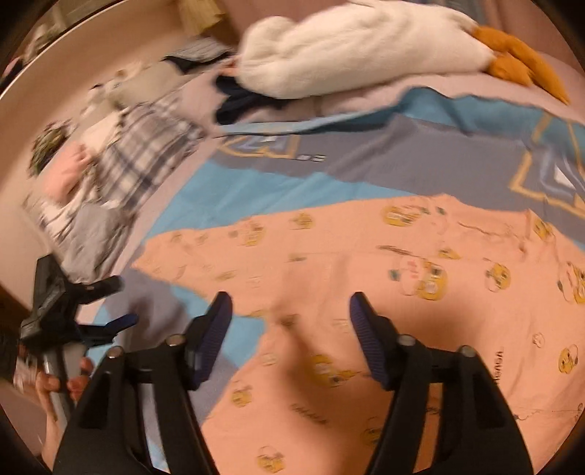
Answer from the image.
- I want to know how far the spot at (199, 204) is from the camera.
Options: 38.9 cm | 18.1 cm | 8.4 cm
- 38.9 cm
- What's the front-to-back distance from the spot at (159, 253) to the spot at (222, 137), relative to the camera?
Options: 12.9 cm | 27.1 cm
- 27.1 cm
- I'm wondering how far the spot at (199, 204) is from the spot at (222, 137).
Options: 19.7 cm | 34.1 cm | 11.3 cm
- 34.1 cm
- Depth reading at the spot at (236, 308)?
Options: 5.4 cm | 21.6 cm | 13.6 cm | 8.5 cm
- 21.6 cm
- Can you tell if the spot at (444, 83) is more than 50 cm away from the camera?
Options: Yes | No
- No
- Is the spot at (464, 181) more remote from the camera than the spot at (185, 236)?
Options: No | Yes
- No
